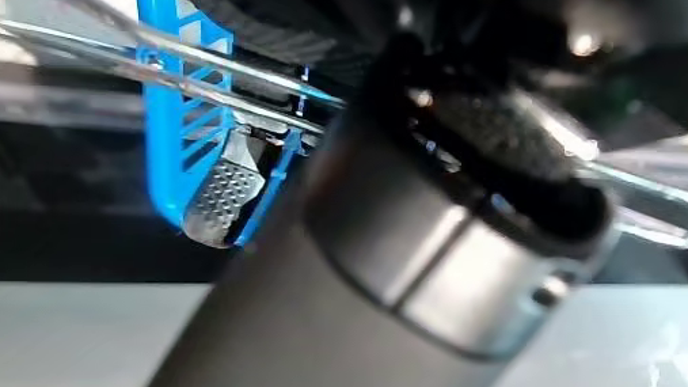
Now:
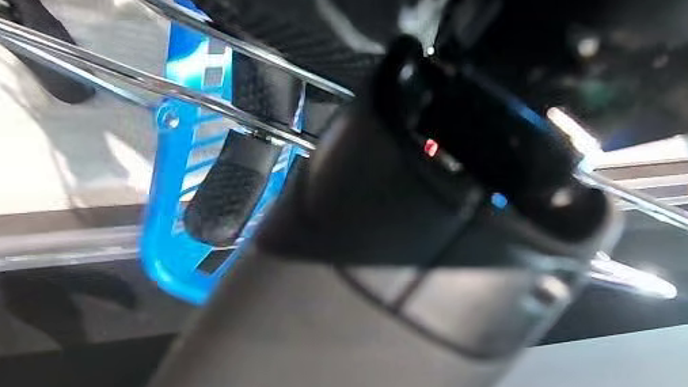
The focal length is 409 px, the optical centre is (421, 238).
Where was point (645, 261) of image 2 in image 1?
hidden
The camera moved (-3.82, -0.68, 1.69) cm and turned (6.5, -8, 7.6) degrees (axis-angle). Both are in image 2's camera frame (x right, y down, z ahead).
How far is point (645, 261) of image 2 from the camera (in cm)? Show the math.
Same point in image 1: hidden, so can't triangulate
Estimated depth ~ 67.8 cm
